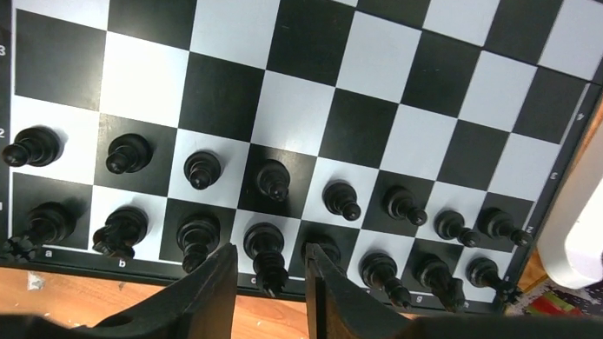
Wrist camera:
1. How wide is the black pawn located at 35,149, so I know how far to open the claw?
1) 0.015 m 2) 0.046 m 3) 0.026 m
1)
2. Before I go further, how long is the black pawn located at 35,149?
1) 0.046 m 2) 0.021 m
2)
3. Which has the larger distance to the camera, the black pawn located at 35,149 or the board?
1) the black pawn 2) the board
2)
